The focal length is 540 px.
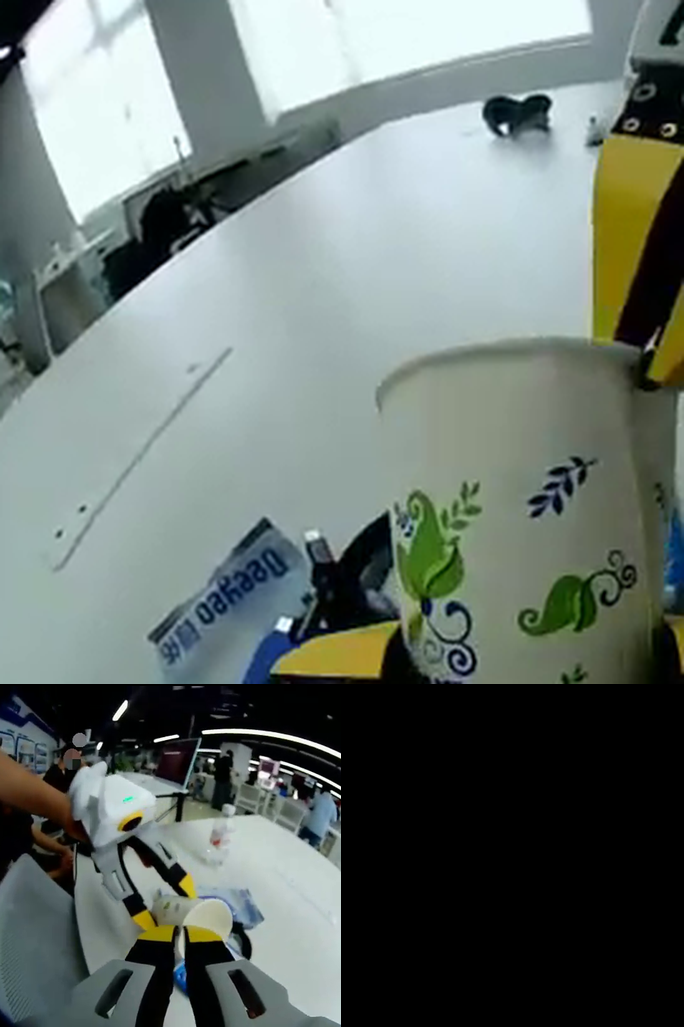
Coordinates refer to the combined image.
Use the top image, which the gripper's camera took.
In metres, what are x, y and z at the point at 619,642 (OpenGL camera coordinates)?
(0.045, -0.053, -0.073)

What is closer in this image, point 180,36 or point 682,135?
point 682,135

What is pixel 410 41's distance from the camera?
2245mm

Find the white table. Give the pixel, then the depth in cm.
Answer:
(337, 286), 59.9 cm

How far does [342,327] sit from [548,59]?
6.842ft

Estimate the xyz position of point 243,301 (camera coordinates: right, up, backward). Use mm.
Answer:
(-131, 54, -696)

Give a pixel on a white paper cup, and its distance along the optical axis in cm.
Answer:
[526, 538], 8.1 cm

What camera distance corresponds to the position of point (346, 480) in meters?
0.321

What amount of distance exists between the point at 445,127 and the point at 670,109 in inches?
55.21

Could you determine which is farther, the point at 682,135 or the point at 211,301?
the point at 211,301

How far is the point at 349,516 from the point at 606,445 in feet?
0.754

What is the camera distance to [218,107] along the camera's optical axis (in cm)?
287.6

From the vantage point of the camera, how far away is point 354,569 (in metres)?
0.241

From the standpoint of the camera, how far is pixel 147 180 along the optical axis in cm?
351.1

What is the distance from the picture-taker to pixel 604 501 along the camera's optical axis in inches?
3.16

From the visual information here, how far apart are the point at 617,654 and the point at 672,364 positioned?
5.4cm

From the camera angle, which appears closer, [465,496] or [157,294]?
[465,496]

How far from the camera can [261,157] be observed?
2517 millimetres

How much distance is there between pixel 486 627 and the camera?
0.263 ft
